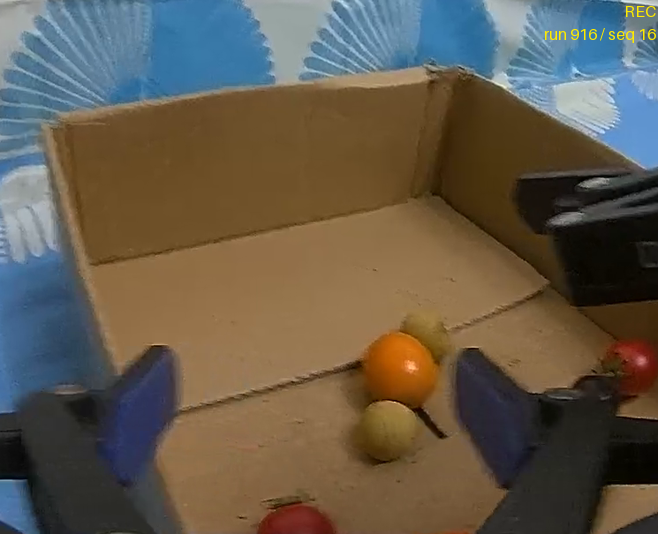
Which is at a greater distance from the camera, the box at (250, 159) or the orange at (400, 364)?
The box.
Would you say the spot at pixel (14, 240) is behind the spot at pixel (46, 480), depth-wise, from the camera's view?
Yes.
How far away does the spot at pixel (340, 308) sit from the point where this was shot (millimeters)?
385 millimetres.
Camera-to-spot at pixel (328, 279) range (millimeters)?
407 millimetres.
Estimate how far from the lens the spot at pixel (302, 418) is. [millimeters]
319 millimetres.
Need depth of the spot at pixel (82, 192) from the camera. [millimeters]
362 millimetres.
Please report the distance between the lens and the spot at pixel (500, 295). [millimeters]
398 millimetres.
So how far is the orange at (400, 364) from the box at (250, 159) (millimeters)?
167 millimetres.
